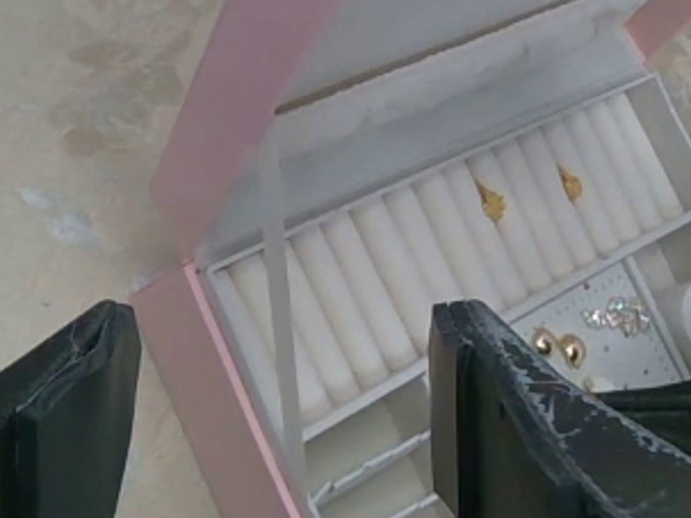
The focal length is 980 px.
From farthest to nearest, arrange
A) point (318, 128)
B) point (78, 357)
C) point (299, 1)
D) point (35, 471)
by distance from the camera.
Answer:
1. point (318, 128)
2. point (299, 1)
3. point (78, 357)
4. point (35, 471)

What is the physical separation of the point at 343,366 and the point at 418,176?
78 millimetres

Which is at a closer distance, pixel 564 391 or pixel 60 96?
pixel 564 391

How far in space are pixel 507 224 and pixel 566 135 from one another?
0.052 metres

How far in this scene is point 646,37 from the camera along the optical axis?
41.2 cm

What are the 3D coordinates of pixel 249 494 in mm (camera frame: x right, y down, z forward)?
(-33, 80, 346)

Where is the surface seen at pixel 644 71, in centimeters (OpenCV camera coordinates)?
(12.9, -8.1, 41.8)

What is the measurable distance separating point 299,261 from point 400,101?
6.6 centimetres

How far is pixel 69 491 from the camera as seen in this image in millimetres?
109

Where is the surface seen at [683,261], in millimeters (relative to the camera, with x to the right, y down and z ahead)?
(144, 0, 421)

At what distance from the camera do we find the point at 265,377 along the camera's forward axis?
1.079 ft

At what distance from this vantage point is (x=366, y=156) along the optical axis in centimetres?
34.8

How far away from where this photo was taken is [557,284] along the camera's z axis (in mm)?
385

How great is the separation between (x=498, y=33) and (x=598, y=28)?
7.8cm

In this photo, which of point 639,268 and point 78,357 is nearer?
point 78,357

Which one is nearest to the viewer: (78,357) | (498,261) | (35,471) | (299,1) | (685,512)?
(685,512)

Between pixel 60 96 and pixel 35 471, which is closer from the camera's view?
pixel 35 471

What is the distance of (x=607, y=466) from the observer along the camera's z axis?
8.8 cm

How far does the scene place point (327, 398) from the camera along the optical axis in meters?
0.340

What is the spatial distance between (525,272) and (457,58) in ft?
0.337

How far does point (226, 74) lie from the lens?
24.4cm

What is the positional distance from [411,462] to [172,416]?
0.094 meters

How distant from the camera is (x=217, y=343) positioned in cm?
32.4
